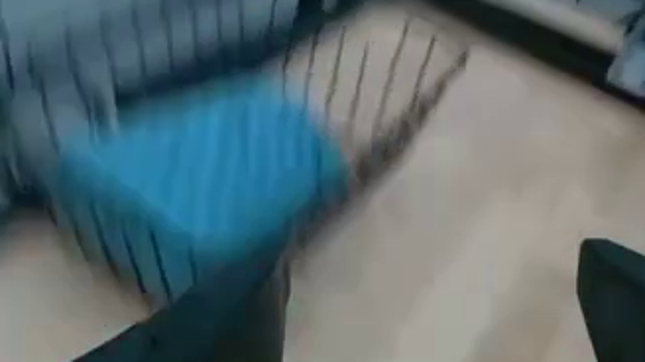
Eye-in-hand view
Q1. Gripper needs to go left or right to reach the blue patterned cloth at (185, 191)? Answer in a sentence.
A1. Measured against the claw, the blue patterned cloth at (185, 191) lies left.

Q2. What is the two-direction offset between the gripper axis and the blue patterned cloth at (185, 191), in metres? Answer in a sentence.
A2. Move the gripper 0.128 metres to the left and 0.101 metres down.

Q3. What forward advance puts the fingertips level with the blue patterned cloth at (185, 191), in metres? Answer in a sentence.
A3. The blue patterned cloth at (185, 191) lies ahead of the gripper tips, along the gripper axis, by 0.259 metres.

